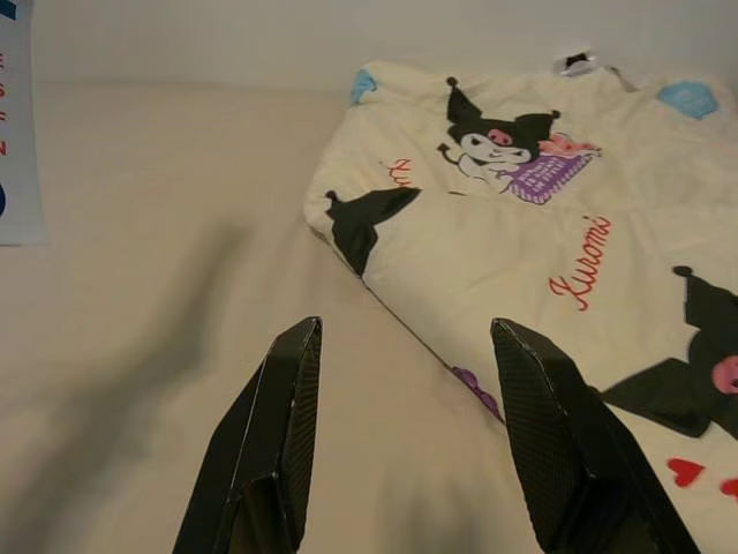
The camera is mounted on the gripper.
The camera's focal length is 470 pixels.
nearest to cam (the spot at pixel column 265, row 515|the blanket located at column 542, row 232) - The spot at pixel column 265, row 515.
farther of the spot at pixel column 368, row 81 and the spot at pixel column 329, row 203 - The spot at pixel column 368, row 81.
the spot at pixel column 368, row 81 / the blanket located at column 542, row 232 distance - 0.429 metres.
the spot at pixel column 204, row 500 depth from viewpoint - 0.065 metres.
